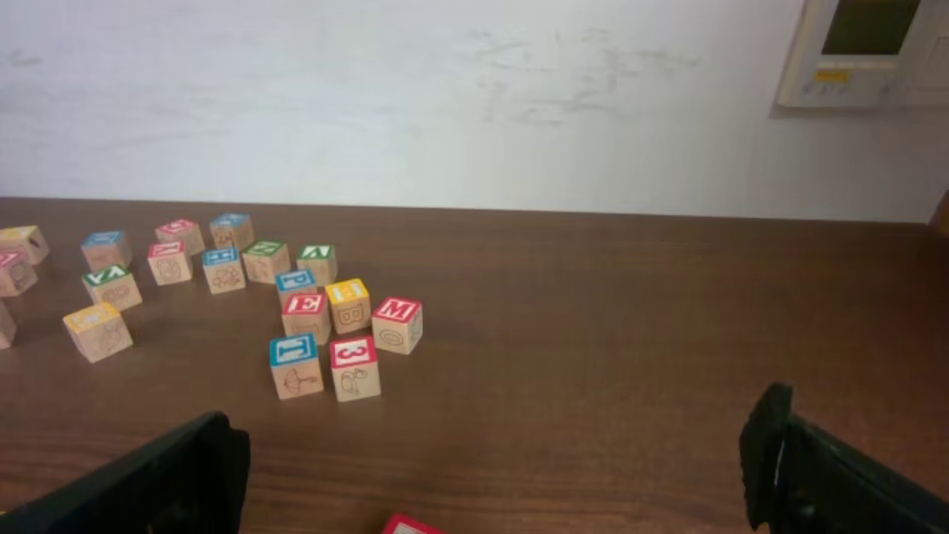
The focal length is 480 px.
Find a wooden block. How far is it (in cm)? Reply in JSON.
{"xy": [97, 328], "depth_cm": 36.2}
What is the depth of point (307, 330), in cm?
38.0
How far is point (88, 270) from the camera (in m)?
0.482
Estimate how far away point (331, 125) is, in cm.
58.9
